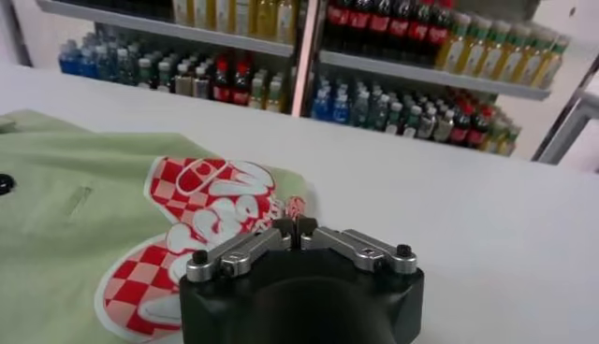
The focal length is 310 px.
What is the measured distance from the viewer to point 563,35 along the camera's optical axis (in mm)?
1117

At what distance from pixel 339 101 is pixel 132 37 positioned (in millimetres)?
934

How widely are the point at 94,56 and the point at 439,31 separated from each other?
4.204 feet

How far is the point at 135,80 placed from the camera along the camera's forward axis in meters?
1.198

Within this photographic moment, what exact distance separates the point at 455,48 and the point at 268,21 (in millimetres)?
685

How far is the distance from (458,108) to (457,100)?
84mm

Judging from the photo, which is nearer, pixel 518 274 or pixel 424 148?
pixel 518 274

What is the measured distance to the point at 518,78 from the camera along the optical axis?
116.4cm

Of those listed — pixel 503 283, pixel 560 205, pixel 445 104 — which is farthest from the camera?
pixel 445 104

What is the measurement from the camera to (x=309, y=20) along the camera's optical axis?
0.962 m

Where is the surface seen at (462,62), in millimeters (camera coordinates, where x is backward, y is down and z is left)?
(-1141, -430, -602)

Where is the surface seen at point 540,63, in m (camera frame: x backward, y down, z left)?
(-1.132, -0.424, -0.887)

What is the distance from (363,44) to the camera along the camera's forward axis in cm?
113.7

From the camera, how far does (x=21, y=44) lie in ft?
3.432

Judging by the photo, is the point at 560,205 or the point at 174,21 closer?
the point at 560,205

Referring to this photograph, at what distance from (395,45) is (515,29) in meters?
0.417

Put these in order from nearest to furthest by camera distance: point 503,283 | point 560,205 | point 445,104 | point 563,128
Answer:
1. point 503,283
2. point 560,205
3. point 563,128
4. point 445,104

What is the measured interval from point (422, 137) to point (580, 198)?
3.163 feet

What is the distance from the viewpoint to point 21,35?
1.043 metres

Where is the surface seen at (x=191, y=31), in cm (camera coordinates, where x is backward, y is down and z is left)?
(-107.5, -51.3, 38.6)

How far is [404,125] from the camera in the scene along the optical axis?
49.64 inches

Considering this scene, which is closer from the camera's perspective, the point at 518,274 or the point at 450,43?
the point at 518,274

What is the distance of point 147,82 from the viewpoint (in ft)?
3.936
